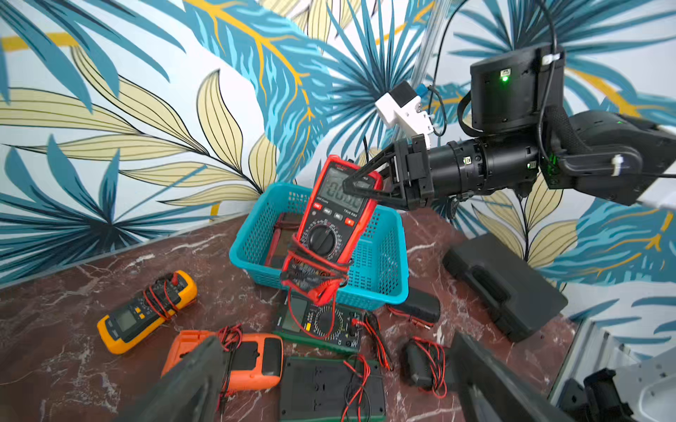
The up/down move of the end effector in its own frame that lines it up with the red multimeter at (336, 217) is 2 inches down.
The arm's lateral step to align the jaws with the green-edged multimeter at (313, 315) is 2 inches to the left.
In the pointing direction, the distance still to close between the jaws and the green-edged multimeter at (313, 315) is 11 inches.
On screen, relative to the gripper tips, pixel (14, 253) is higher.
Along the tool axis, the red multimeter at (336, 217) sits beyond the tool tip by 8 inches.
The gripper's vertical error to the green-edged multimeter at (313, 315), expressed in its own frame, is 12 inches down.
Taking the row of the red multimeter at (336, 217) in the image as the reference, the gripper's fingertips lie below it.
